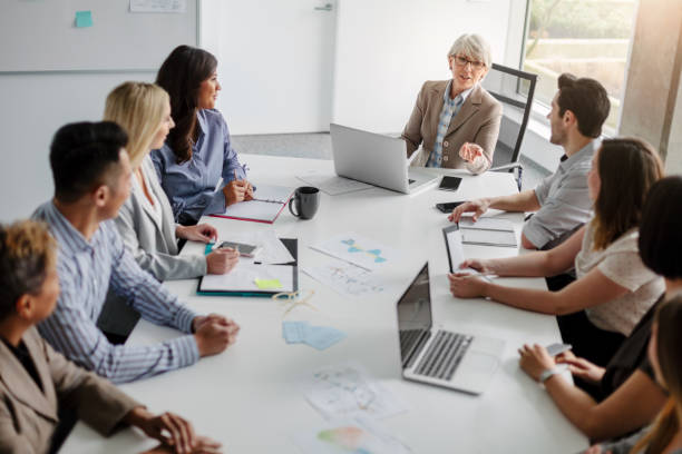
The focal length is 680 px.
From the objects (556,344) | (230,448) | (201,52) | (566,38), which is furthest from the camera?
(566,38)

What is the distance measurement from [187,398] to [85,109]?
3.06 metres

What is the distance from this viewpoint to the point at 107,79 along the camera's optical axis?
13.3 ft

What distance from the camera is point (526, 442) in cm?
138

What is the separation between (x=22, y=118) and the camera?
3963 mm

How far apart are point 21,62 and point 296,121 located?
2.60 m

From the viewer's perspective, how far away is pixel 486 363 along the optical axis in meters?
1.63

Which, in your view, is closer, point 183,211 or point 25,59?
point 183,211

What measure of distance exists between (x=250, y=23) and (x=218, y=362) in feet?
14.6

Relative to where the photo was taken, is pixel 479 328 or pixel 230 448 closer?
pixel 230 448

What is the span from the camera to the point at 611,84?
491cm

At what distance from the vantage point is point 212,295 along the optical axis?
6.28ft

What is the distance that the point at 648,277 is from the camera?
179cm

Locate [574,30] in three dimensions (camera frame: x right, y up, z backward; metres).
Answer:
(1.81, 1.53, -5.29)

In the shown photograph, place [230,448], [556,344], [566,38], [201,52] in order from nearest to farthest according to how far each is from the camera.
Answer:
[230,448] < [556,344] < [201,52] < [566,38]

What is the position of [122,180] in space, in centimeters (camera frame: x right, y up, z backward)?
(-53, 11, -164)

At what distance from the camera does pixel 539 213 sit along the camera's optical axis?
93.7 inches

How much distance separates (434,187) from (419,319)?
1.27 metres

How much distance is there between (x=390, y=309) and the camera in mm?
1871

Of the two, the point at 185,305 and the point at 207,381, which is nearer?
the point at 207,381

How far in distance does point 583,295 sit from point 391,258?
60 centimetres

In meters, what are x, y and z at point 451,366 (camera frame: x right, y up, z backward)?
(0.26, -0.33, -1.60)

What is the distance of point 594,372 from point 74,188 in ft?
4.33
